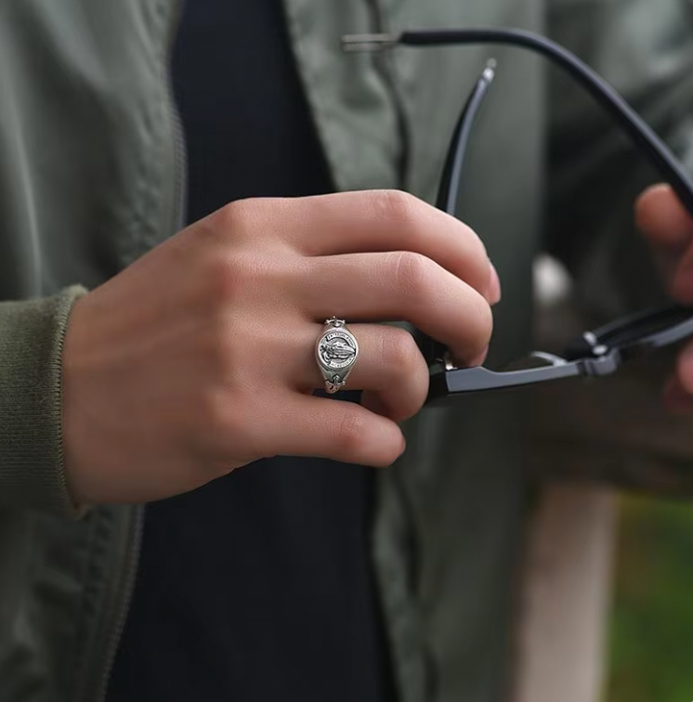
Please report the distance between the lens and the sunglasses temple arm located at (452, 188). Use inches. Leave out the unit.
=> 16
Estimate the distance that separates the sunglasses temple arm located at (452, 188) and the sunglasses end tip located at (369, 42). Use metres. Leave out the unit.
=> 0.08
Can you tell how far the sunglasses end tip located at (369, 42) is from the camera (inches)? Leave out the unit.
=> 18
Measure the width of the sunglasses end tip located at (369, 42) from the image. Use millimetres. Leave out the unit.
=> 5
